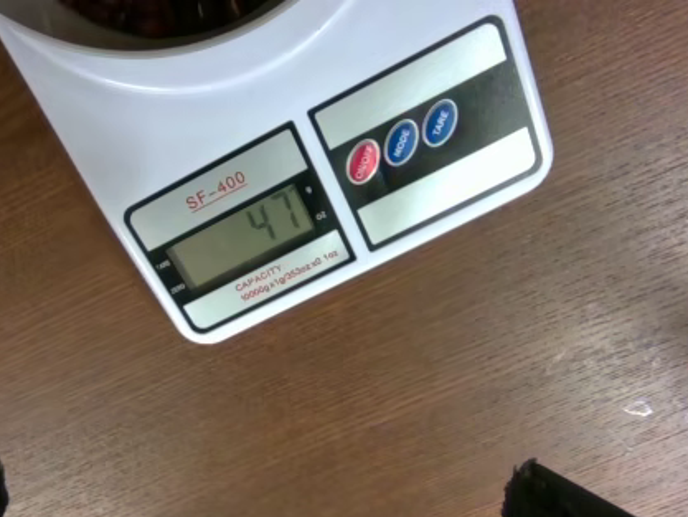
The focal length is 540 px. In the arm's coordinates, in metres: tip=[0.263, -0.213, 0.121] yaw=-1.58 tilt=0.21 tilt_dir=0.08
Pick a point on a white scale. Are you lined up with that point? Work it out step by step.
White scale: at (287, 146)
Spot straight below the gripper: (268, 313)
Error right in the picture ≈ 0.006 m
Error up in the picture ≈ 0.061 m
Picture right, in the arm's axes = (cos(yaw), sin(yaw)) = (cos(-1.58), sin(-1.58)) = (-0.009, -1.000)
Picture up, in the arm's axes = (-sin(yaw), cos(yaw)) = (1.000, -0.009)
Move = error right × picture right + error up × picture up = 0.006 × (-0.009, -1.000) + 0.061 × (1.000, -0.009) = (0.061, -0.007) m
New position = tip + move = (0.263, -0.213) + (0.061, -0.007) = (0.324, -0.220) m
Length of the move = √(0.061² + (-0.007)²) = 0.061 m
Lined up (within 0.02 m)? 0.061 ≥ 0.02, so no
